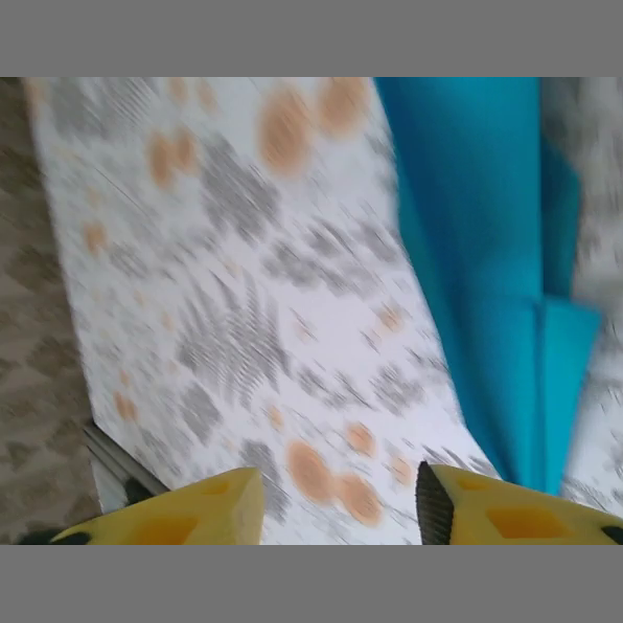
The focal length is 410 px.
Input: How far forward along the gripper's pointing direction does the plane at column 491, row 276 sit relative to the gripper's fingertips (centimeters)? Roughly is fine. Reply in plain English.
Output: The forward distance from the fingertips along the gripper's axis to the plane at column 491, row 276 is 7 cm.
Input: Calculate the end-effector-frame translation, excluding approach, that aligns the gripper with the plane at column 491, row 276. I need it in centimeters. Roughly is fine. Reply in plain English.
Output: In the plane perpendicular to the gripper's axis, the tool must move to align with the plane at column 491, row 276 by 5 cm right and 3 cm up.
